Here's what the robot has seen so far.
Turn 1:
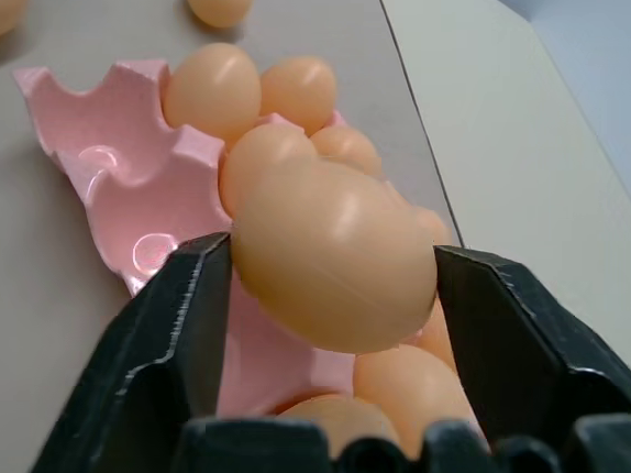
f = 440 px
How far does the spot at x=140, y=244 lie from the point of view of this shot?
approx. 154 mm
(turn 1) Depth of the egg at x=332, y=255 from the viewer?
approx. 86 mm
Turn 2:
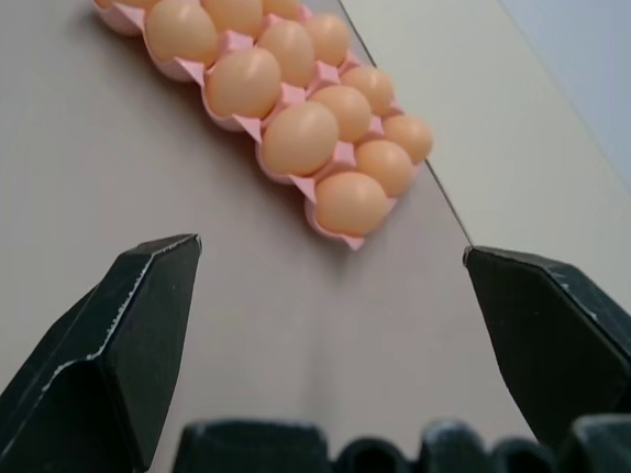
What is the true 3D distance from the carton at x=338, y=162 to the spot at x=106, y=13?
approx. 157 mm
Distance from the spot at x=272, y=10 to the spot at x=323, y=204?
approx. 147 mm
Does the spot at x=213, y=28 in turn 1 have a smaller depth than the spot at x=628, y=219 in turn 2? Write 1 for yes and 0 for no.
1
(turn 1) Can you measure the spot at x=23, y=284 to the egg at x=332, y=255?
approx. 109 mm
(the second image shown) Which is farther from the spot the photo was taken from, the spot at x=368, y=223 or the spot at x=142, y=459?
the spot at x=368, y=223
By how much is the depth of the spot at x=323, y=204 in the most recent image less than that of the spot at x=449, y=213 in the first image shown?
47 mm
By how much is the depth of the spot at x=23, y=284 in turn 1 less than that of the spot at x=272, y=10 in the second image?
155 mm
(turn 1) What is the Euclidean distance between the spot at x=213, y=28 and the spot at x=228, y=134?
approx. 115 mm
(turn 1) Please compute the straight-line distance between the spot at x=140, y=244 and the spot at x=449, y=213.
approx. 207 mm
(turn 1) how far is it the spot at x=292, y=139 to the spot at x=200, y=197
approx. 41 mm
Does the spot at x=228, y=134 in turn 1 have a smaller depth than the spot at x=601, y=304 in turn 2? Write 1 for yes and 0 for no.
0
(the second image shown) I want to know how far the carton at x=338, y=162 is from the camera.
approx. 262 mm
